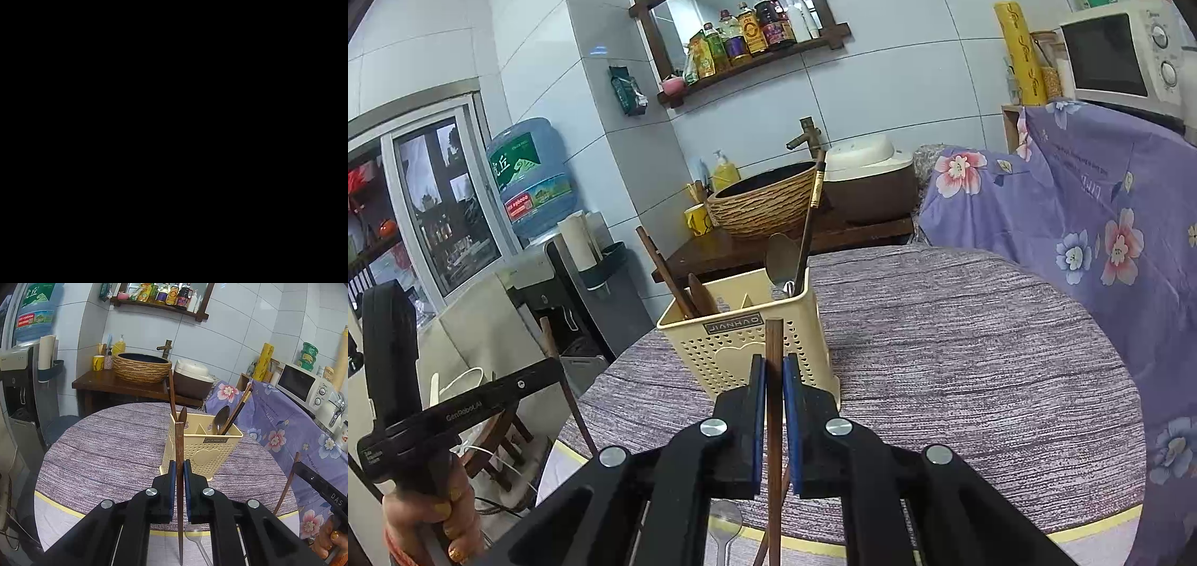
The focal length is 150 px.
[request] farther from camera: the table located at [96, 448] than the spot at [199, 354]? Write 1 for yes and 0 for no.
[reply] 0
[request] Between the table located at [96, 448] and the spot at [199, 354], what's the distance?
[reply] 43.5 in
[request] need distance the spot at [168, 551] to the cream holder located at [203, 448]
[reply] 8.3 in
